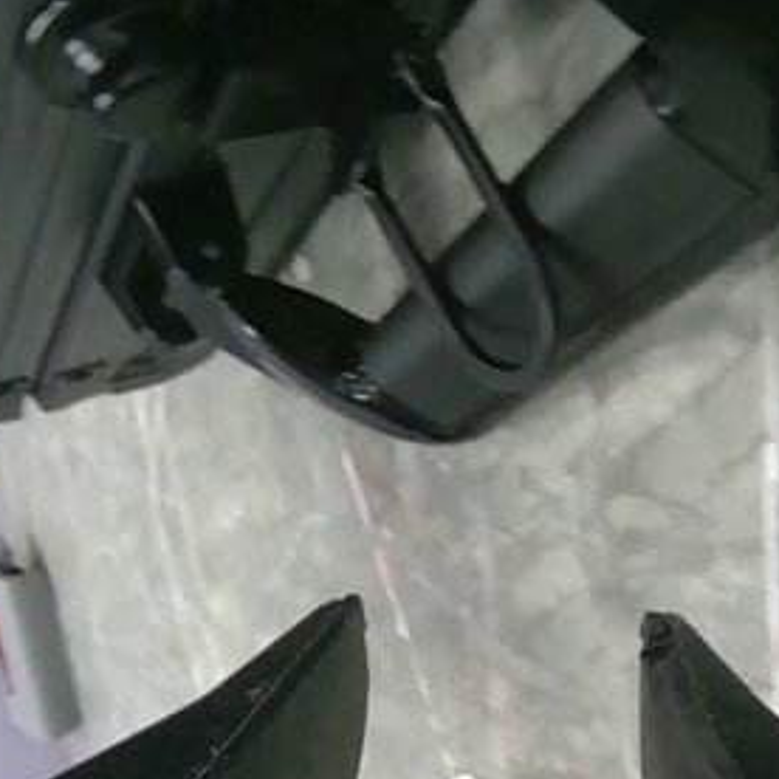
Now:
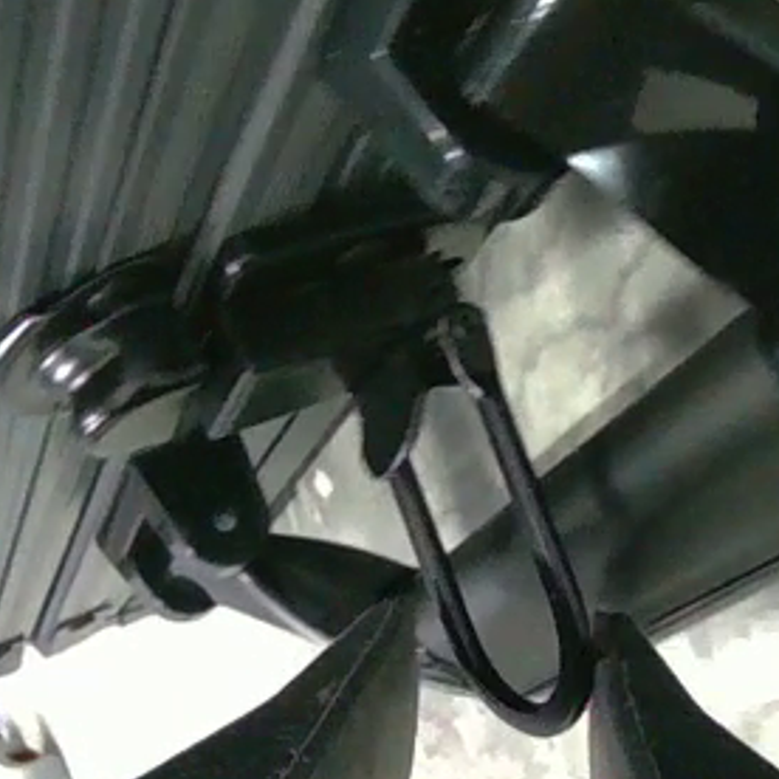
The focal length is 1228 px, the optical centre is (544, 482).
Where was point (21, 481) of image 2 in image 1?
[41, 181]
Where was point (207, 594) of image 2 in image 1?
[192, 326]
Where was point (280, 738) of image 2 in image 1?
on the gripper
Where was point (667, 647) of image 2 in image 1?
[572, 393]
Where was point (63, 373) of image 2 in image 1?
[84, 60]
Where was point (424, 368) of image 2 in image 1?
[385, 95]
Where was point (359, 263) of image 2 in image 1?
[329, 4]
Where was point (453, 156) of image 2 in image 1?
out of view
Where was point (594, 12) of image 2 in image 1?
out of view
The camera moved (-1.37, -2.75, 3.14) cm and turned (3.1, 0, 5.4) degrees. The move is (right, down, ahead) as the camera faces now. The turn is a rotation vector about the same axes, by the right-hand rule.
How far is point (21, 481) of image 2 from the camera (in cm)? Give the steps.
Match in image 1: (41, 181)
Lens distortion: small
Without the rotation = (41, 181) rotated by (-3.1, 0, -5.4) degrees = (24, 298)
Shift in y = 298 - 481 = -183 px
Pixels from centre = 298 - 482 = -184 px
Depth = (focal length * move down - pixels from centre * move ahead) / shift = (1228 * (-2.75) - (-184) * 3.14) / (-183) = (-3377 - (-577.76)) / (-183) = -2799.24 / (-183) = 15.3 cm
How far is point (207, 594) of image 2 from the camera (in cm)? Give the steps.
Match in image 1: (192, 326)
Lens distortion: small
Without the rotation = (192, 326) rotated by (-3.1, 0, -5.4) degrees = (184, 427)
Shift in y = 427 - 594 = -167 px
Pixels from centre = 427 - 482 = -55 px
Depth = (focal length * move down - pixels from centre * move ahead) / shift = (1228 * (-2.75) - (-55) * 3.14) / (-167) = (-3377 - (-172.7)) / (-167) = -3204.3 / (-167) = 19.2 cm
